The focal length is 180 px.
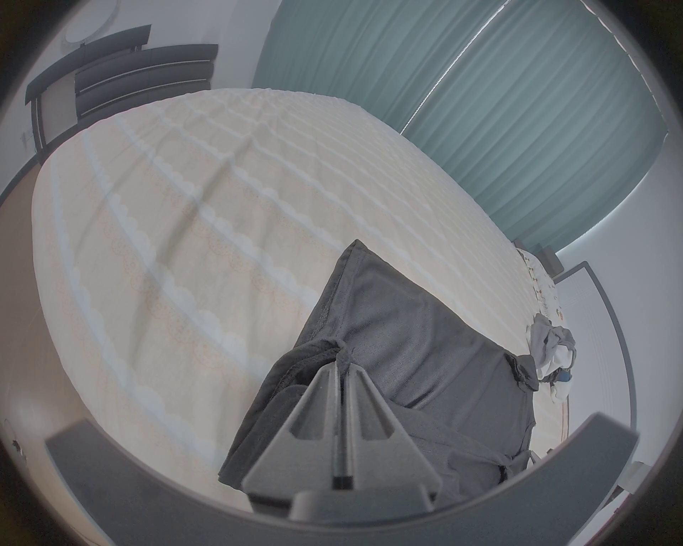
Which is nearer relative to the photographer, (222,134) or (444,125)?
(222,134)

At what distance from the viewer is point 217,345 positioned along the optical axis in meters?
0.120

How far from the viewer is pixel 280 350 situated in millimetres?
141

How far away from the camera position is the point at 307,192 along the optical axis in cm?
25.1

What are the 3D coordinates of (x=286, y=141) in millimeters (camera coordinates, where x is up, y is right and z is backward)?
(257, -106, -306)

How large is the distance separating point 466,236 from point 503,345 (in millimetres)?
329

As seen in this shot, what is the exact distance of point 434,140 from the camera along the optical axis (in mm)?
1105

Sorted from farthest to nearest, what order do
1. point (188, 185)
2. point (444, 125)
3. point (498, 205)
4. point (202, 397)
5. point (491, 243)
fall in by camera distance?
1. point (498, 205)
2. point (444, 125)
3. point (491, 243)
4. point (188, 185)
5. point (202, 397)

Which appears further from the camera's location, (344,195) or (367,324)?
(344,195)

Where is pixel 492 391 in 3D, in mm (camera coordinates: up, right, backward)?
(-202, 257, -223)

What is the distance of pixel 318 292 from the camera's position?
0.602 feet

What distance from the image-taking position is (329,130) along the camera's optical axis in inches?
16.97

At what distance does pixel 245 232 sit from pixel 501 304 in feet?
1.961

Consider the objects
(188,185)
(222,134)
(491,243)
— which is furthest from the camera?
(491,243)

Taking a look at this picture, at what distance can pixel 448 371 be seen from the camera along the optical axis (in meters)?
0.195

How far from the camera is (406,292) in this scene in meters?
0.228

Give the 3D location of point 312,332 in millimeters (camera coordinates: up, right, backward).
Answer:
(-53, -25, -157)

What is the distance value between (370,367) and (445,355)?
0.390ft

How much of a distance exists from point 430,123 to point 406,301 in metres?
1.507

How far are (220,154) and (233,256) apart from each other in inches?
7.14

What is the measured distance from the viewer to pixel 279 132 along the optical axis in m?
0.314

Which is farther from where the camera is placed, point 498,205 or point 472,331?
point 498,205

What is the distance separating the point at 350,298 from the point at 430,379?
134 millimetres
